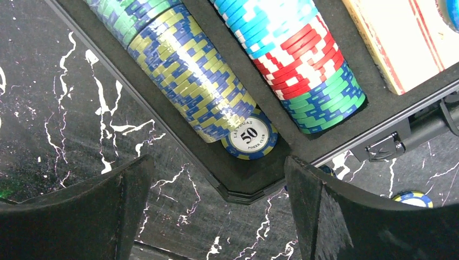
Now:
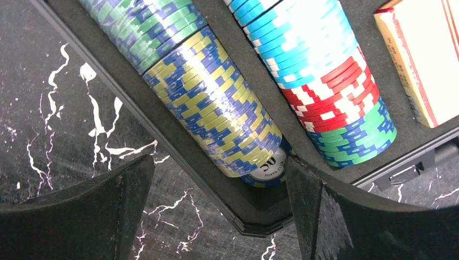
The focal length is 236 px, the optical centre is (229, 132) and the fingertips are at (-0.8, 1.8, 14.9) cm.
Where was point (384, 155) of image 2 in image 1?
[358, 125]
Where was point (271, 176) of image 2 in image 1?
[255, 148]
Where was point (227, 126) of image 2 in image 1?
[200, 93]
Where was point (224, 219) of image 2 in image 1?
[219, 194]
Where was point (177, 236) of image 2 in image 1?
[177, 209]
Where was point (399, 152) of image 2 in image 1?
[373, 121]
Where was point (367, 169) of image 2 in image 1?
[343, 138]
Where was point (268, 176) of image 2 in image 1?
[251, 149]
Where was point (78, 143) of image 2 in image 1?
[86, 121]
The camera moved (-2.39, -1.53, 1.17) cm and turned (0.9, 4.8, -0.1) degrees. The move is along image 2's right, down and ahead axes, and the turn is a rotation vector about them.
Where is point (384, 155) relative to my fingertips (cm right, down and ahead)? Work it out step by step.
In image 1: (358, 125)
Lens distortion: small
With the camera's turn undone = (358, 125) rotated by (-0.9, -4.8, 0.1) degrees = (333, 129)
Shift in x = 333 - 384 = -51 px
Pixels from centre = 333 - 229 = 104 px
Depth = (focal length * move right - pixels from centre * move ahead) / shift = (236 * (-2.39) - 104 * 1.17) / (-51) = (-564.04 - 121.68) / (-51) = -685.72 / (-51) = 13.4 cm
Right of the camera: about 8.9 cm
Down from the camera: about 1.4 cm
Offset = (right, down, depth) - fingertips = (8.9, 1.4, 13.4) - (-0.8, 1.8, 14.9) = (9.7, -0.4, -1.5) cm
Would closing now pinch that exact spot? no
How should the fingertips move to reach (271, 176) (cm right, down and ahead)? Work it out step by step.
In image 1: (255, 148)
Lens distortion: small
With the camera's turn undone = (255, 148) rotated by (-0.9, -4.8, 0.1) degrees = (235, 152)
Shift in x = 235 - 271 = -36 px
Pixels from centre = 235 - 229 = 6 px
Depth = (focal length * move right - pixels from centre * move ahead) / shift = (236 * (-2.39) - 6 * 1.17) / (-36) = (-564.04 - 7.02) / (-36) = -571.06 / (-36) = 15.9 cm
Right of the camera = (x - centre x) * depth / focal length = (271 - 229) * 15.9 / 236 = 2.8 cm
Down from the camera = (y - centre y) * depth / focal length = (176 - 132) * 15.9 / 236 = 3.0 cm
Offset = (right, down, depth) - fingertips = (2.8, 3.0, 15.9) - (-0.8, 1.8, 14.9) = (3.6, 1.2, 1.0) cm
Would closing now pinch that exact spot? maybe
